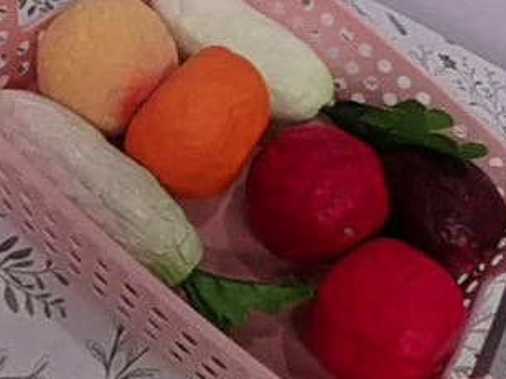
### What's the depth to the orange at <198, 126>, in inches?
Roughly 9.7 inches.

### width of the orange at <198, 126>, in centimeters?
Roughly 7.1 centimeters.

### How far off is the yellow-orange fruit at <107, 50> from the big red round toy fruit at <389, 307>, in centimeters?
Roughly 17.3 centimeters.

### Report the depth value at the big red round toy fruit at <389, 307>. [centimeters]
Roughly 23.9 centimeters.

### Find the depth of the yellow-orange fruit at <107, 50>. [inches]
Roughly 9.6 inches.

